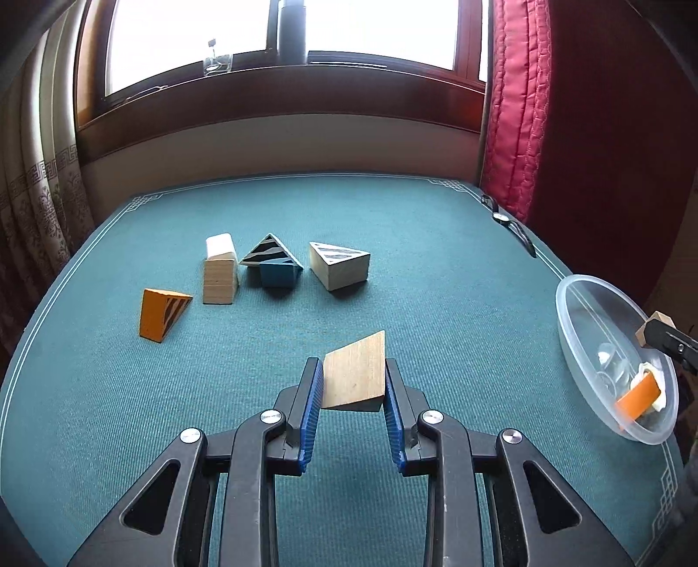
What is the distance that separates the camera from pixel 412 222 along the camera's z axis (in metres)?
0.35

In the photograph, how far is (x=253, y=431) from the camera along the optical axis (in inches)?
2.72

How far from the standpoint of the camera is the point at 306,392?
0.09 metres

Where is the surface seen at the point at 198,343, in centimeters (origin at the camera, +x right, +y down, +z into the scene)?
(-11.6, 3.7, 18.2)

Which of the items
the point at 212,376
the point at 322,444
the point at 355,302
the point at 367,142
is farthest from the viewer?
the point at 367,142

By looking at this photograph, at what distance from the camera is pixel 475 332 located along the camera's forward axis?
20.8 cm

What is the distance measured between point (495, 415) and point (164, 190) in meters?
0.64

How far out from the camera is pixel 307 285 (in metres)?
0.24

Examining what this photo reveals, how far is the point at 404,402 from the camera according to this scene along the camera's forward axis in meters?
0.09

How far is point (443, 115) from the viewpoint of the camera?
475mm

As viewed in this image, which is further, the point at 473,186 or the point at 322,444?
the point at 473,186

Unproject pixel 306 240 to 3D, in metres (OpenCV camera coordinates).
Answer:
(-0.048, -0.061, 0.296)

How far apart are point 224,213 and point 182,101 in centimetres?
33.6

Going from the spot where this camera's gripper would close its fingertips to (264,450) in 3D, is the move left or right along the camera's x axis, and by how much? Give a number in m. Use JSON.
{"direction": "left", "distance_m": 0.023}

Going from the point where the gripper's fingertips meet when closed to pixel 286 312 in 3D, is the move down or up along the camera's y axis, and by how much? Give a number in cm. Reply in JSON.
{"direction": "up", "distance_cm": 2.1}

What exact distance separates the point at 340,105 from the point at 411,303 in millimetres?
455

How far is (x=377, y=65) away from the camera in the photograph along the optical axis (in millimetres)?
413

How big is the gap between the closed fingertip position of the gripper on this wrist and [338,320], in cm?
8.2

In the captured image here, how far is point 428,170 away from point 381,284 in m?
0.44

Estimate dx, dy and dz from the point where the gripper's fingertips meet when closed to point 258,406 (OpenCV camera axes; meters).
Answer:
(-0.057, 0.035, 0.021)

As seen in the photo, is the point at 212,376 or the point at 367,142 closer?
the point at 212,376

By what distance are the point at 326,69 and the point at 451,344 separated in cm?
54.1

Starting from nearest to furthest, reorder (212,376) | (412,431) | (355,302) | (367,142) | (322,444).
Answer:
(412,431) → (322,444) → (212,376) → (355,302) → (367,142)

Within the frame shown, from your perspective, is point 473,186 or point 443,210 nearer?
point 443,210

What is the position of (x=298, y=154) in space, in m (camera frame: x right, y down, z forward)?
(-0.105, -0.294, 0.498)

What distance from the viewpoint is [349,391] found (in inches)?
4.16

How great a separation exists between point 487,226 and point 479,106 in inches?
14.31
